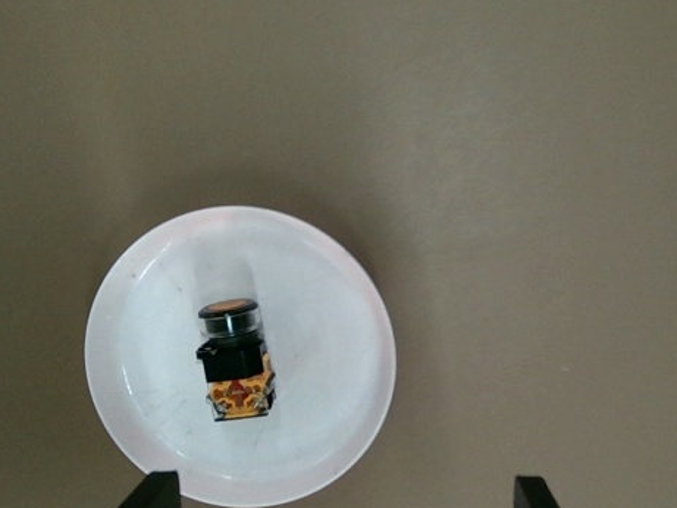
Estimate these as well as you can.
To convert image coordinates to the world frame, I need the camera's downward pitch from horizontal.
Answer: approx. 83°
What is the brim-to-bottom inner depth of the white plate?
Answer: approx. 0.013 meters
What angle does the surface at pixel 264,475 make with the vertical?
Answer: approx. 69°
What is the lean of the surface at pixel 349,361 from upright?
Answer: approx. 83°
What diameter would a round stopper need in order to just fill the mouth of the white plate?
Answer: approx. 0.176 meters
